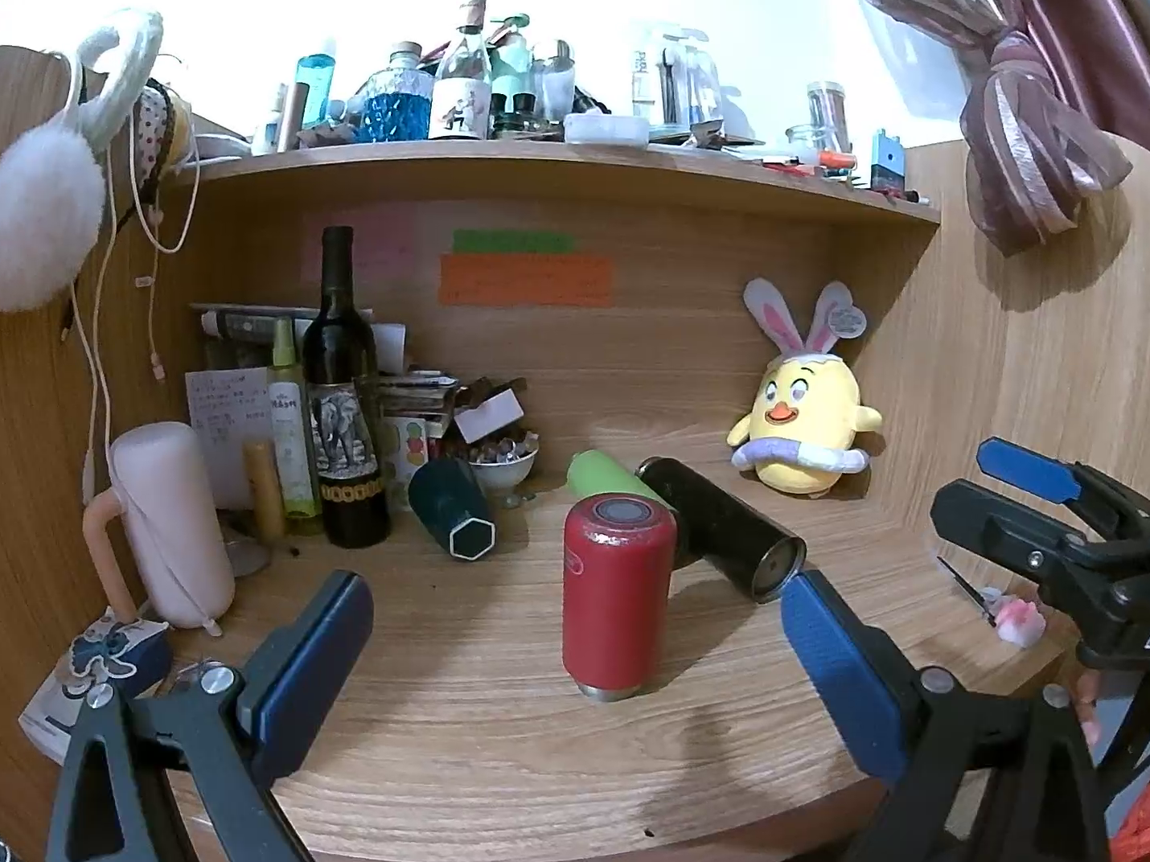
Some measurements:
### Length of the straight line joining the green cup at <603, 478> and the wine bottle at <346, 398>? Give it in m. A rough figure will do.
0.25 m

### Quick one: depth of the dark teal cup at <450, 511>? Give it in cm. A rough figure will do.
42 cm

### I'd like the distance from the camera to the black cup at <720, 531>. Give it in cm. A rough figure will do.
40 cm

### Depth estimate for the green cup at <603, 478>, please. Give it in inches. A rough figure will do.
19 in

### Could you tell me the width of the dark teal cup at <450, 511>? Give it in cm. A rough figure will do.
6 cm

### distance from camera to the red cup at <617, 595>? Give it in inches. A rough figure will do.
10 in

